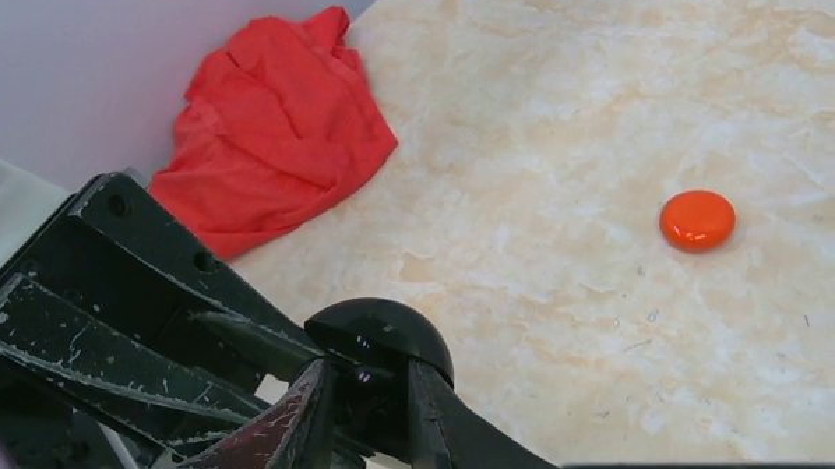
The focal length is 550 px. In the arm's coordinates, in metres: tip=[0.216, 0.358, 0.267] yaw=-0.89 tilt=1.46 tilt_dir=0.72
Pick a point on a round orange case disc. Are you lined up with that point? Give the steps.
Round orange case disc: pixel (697, 219)
Spot straight below the gripper: (379, 378)
Error right in the picture ≈ 0.166 m
Error up in the picture ≈ 0.197 m
Picture right, in the arm's axes = (cos(yaw), sin(yaw)) = (cos(-0.89), sin(-0.89)) = (0.629, -0.777)
Picture up, in the arm's axes = (-sin(yaw), cos(yaw)) = (0.777, 0.629)
Move = error right * picture right + error up * picture up = 0.166 * (0.629, -0.777) + 0.197 * (0.777, 0.629) = (0.257, -0.005) m
Goal = tip + move = (0.216, 0.358) + (0.257, -0.005) = (0.473, 0.353) m
Length of the move = sqrt(0.257^2 + (-0.005)^2) = 0.257 m
Lined up (within 0.02 m)? 0.257 >= 0.02, so no
